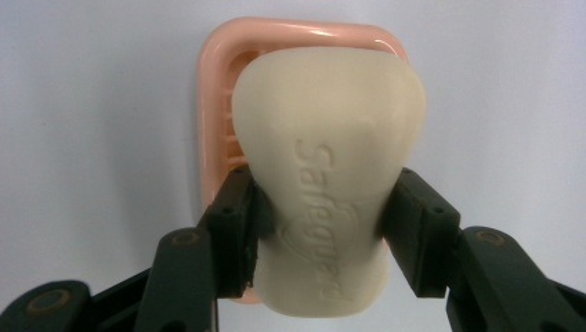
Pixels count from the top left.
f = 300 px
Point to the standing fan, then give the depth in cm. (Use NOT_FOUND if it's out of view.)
NOT_FOUND
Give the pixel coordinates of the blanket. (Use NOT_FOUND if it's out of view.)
NOT_FOUND
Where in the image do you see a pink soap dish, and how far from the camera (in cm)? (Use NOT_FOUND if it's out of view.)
217,104, 12.1 cm
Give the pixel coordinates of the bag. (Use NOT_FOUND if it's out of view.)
NOT_FOUND
